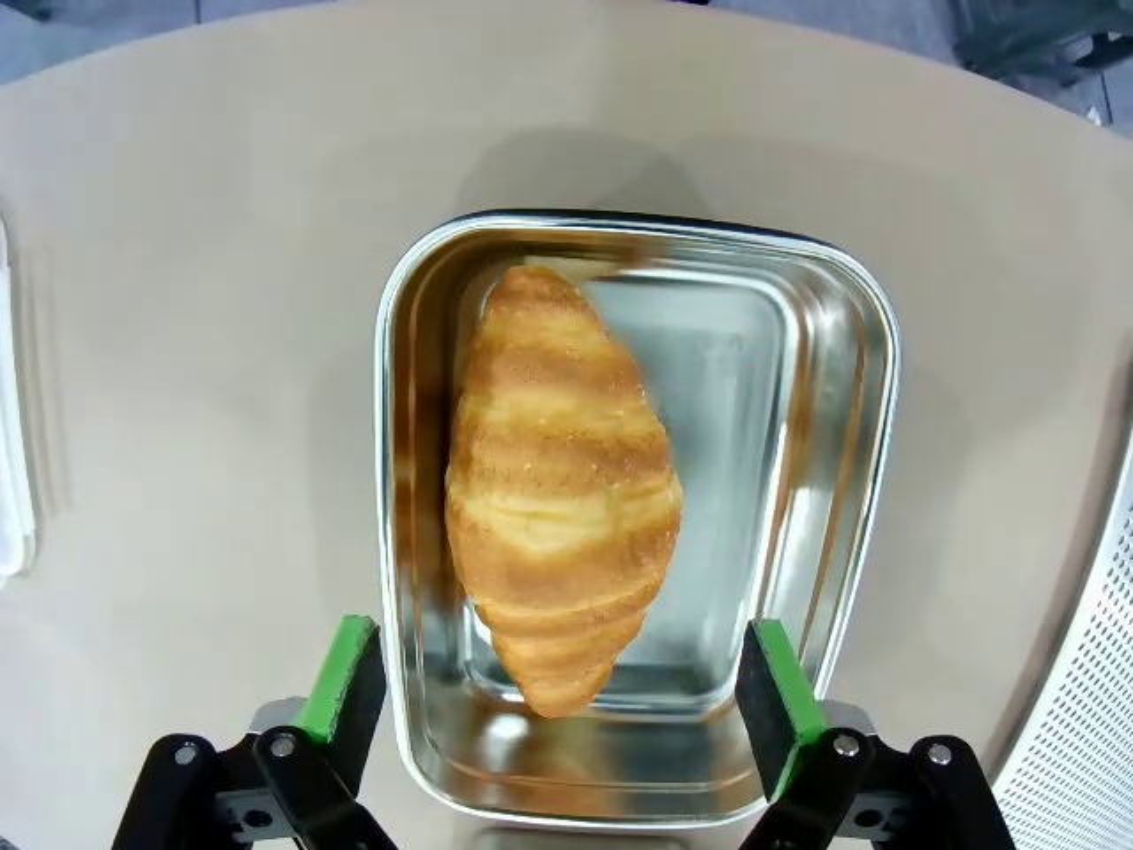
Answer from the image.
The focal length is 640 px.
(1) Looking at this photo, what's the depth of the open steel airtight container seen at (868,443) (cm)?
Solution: ~15.1 centimeters
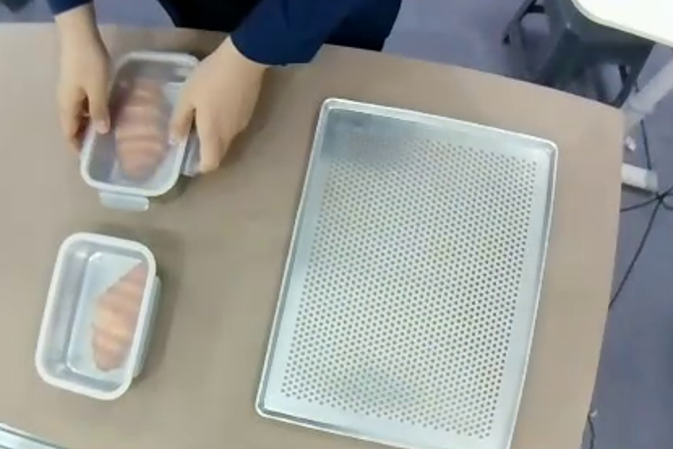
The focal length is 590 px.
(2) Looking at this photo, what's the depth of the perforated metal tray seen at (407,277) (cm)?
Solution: ~69.3 centimeters
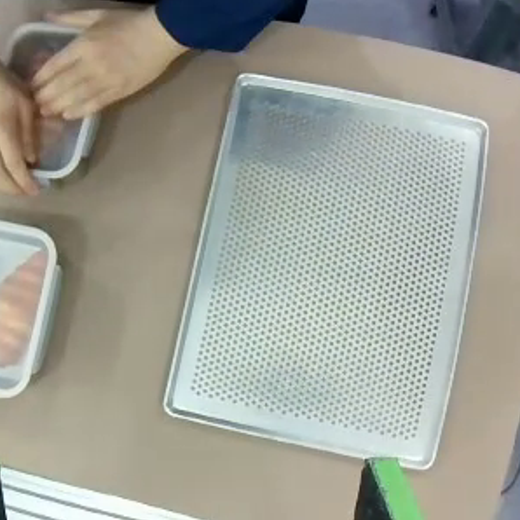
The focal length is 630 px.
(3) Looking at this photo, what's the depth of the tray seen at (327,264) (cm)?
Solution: ~69.3 centimeters
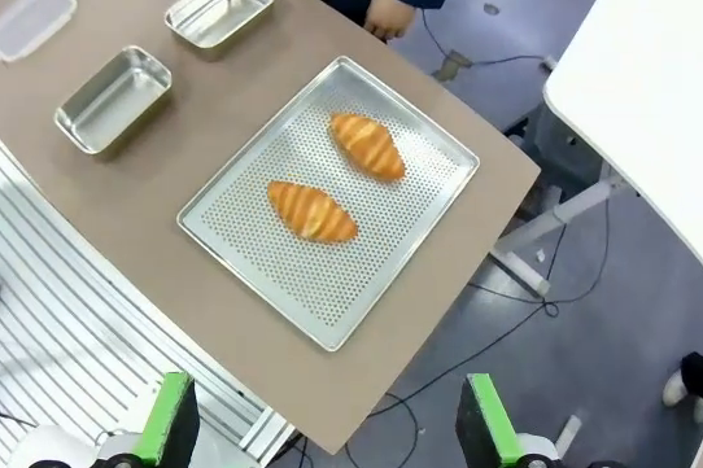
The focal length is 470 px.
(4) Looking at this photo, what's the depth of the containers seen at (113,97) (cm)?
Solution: ~71.1 centimeters
